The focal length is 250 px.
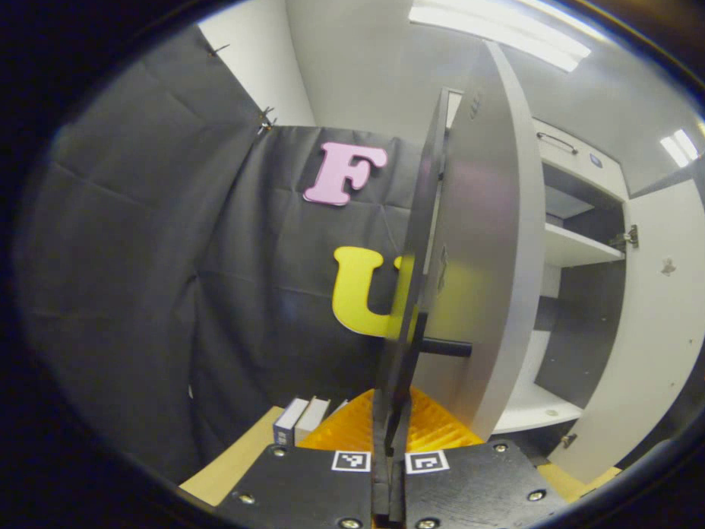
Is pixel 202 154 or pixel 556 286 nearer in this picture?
pixel 556 286

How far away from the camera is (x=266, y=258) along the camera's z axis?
2.358 feet

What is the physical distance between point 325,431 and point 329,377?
2.160 ft

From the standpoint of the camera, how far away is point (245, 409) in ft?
2.174

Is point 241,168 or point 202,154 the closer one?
point 202,154

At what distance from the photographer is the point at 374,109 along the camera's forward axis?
1618 millimetres

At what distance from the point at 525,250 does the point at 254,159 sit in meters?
0.916

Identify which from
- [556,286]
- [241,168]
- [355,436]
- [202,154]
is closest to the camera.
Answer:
[355,436]

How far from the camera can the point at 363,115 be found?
1.718 meters

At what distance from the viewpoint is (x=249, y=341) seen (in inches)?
27.17

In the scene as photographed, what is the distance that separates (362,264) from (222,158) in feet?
2.235

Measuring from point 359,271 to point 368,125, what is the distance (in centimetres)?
177.6

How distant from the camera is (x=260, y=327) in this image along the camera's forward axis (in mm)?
694

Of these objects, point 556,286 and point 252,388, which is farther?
point 252,388

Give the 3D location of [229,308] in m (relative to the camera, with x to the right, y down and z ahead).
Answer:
(-0.402, 0.158, 0.705)

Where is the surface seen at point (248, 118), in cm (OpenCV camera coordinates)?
(-46.3, -68.2, 76.8)

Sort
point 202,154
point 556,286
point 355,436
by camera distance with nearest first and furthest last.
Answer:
point 355,436
point 556,286
point 202,154

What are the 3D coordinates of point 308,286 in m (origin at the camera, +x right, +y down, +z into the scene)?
(-0.132, 0.071, 0.703)

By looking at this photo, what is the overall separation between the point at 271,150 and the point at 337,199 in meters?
0.359

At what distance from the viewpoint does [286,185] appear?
0.748 meters

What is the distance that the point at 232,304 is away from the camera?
2.317 feet

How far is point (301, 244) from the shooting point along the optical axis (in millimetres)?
719

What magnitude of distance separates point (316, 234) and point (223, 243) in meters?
0.326
